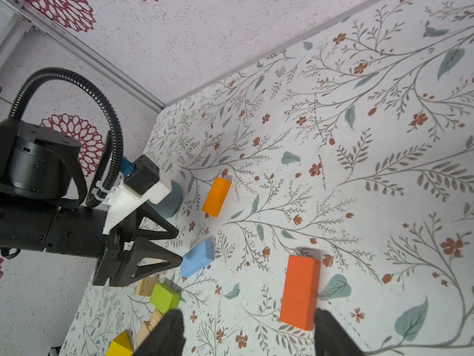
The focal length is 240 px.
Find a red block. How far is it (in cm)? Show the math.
Location: (300, 292)
Endpoints: (283, 291), (317, 295)
Span in pixels = sqrt((317 - 283)**2 + (295 - 291)**2) = 34 px
Actual span ~ 3.2 cm
Depth = focal length * actual span / span in pixels = 240 * 3.2 / 34 = 22.6 cm
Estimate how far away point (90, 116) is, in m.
0.700
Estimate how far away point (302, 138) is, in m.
0.314
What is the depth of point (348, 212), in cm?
23.7
